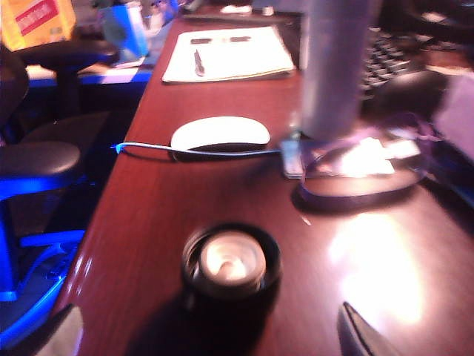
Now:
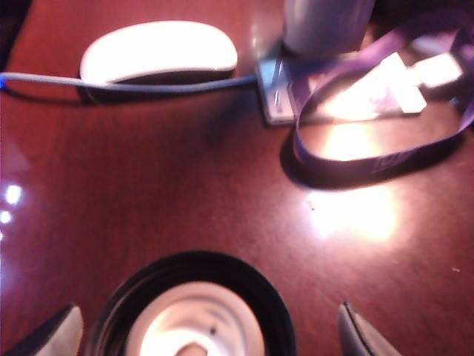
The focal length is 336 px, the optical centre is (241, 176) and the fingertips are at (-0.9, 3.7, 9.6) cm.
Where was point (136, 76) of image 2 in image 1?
[204, 146]
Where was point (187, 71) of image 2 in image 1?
[235, 145]
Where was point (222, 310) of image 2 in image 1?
[246, 248]
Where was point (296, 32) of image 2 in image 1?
[308, 124]
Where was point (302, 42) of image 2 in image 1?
[311, 130]
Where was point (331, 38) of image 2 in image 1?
[330, 128]
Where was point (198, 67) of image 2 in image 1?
[243, 142]
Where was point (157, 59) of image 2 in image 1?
[218, 137]
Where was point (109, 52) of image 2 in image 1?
[189, 132]
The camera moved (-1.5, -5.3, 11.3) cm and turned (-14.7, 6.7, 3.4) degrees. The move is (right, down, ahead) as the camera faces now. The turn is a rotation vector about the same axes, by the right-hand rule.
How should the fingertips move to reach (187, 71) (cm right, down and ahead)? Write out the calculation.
Same point in image 1: (235, 145)
Lens distortion: small, but the parallax is too slight for a reliable depth
Depth ≈ 23.5 cm
Right of the camera = (x - centre x) * depth / focal length = (187 - 241) * 23.5 / 336 = -3.8 cm
Down from the camera = (y - centre y) * depth / focal length = (71 - 176) * 23.5 / 336 = -7.3 cm
Offset = (right, down, depth) - fingertips = (-3.8, -7.3, 23.5) - (-0.9, 3.7, 9.6) = (-2.9, -11.0, 13.9) cm
Is that point where the fingertips would close? no
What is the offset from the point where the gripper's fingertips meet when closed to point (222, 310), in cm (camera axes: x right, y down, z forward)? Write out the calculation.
Same point in image 1: (246, 248)
Lens distortion: small
With the camera's turn undone = (246, 248) rotated by (14.7, -6.7, -3.4) degrees = (208, 162)
Parallax in y = 162 - 310 = -148 px
Pixels from centre = 162 - 176 = -14 px
Depth = (focal length * move down - pixels from centre * move ahead) / parallax = (336 * (-5.3) - (-14) * 11.3) / (-148) = (-1780.8 - (-158.2)) / (-148) = -1622.6 / (-148) = 11.0 cm
Right of the camera = (x - centre x) * depth / focal length = (222 - 241) * 11.0 / 336 = -0.6 cm
Down from the camera = (y - centre y) * depth / focal length = (310 - 176) * 11.0 / 336 = 4.4 cm
Offset = (right, down, depth) - fingertips = (-0.6, 4.4, 11.0) - (-0.9, 3.7, 9.6) = (0.3, 0.7, 1.4) cm
Is that point where the fingertips would close? maybe
